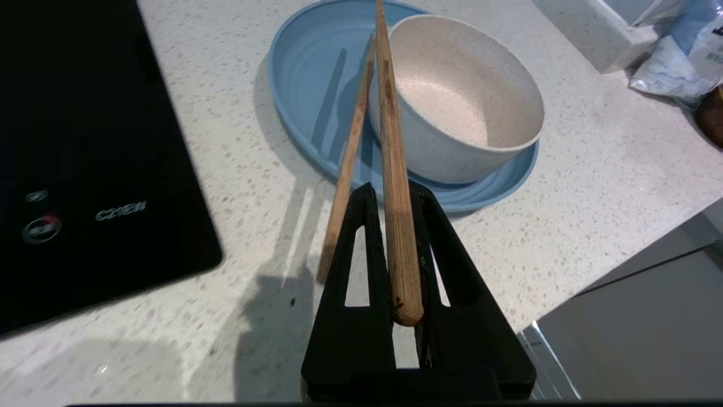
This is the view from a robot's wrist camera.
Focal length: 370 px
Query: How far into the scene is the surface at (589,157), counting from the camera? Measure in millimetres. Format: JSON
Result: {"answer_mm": 323}
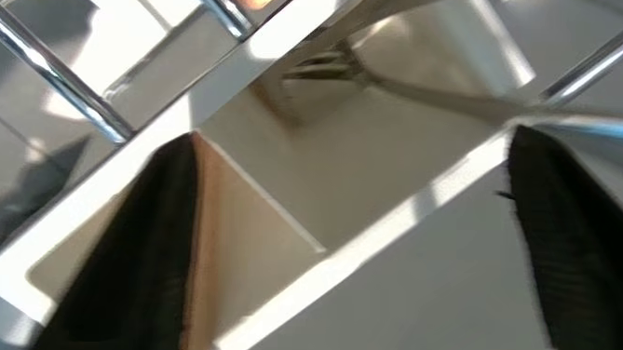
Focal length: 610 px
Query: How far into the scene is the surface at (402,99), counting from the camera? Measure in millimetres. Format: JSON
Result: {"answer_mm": 224}
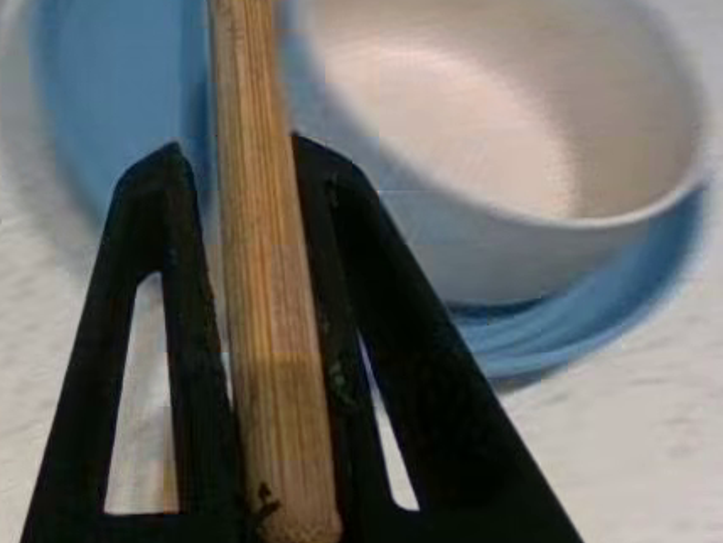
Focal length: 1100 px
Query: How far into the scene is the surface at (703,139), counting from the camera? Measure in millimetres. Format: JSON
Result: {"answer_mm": 295}
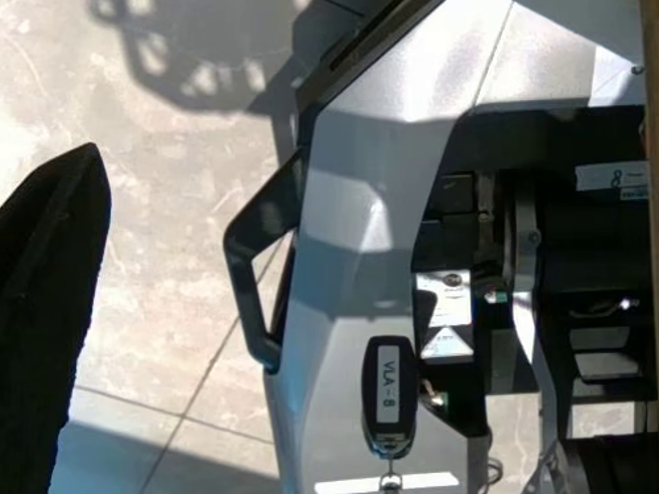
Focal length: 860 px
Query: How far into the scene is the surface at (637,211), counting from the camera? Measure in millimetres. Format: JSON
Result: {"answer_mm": 562}
